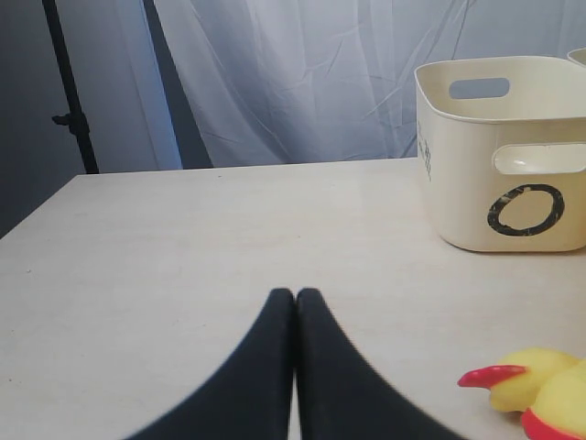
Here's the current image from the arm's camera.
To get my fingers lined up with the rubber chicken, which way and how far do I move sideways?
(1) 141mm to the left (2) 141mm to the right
2
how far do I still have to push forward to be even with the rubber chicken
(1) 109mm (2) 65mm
1
